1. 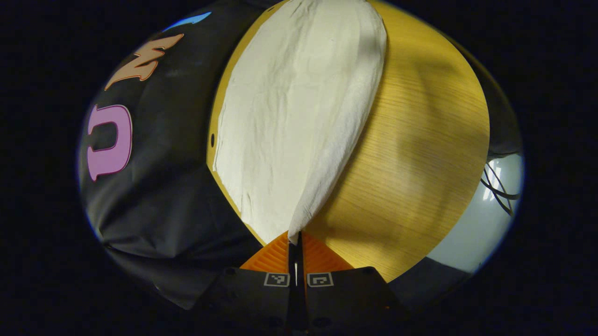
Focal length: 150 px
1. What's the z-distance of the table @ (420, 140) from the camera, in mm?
71
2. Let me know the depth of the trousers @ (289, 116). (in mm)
152
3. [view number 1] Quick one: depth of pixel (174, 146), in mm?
429
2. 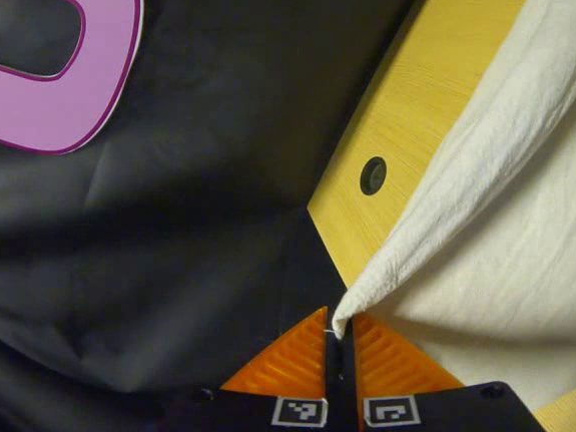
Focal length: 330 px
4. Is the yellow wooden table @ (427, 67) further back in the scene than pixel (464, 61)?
Yes.
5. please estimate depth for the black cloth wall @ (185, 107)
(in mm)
345
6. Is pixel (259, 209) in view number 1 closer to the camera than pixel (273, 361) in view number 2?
No.
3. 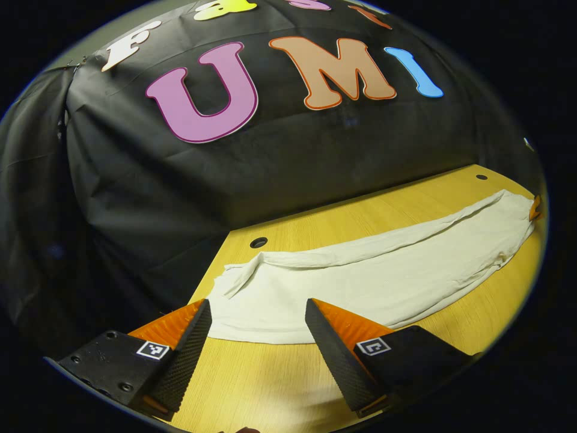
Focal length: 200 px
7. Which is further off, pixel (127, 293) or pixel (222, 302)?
pixel (127, 293)
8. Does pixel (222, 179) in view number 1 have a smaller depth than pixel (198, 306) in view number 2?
Yes.
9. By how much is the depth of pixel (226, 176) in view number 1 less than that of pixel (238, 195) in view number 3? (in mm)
206
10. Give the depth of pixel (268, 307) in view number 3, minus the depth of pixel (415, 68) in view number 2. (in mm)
-57
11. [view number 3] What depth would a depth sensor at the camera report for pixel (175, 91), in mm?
344
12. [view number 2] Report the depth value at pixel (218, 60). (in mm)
320
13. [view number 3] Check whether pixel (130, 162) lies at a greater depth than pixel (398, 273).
Yes.
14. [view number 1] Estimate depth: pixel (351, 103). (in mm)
94
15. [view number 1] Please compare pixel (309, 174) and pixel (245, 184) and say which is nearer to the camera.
pixel (309, 174)
